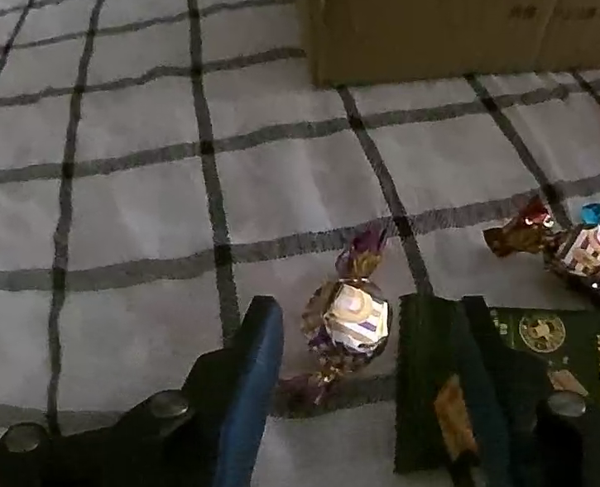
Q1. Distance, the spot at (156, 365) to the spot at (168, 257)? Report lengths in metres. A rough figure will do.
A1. 0.04

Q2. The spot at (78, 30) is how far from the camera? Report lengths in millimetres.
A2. 254

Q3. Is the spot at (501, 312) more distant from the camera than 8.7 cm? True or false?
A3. True.

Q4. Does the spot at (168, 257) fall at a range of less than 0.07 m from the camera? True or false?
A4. False.

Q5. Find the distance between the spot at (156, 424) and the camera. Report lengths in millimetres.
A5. 78

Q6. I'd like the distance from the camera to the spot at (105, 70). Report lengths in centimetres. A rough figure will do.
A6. 23

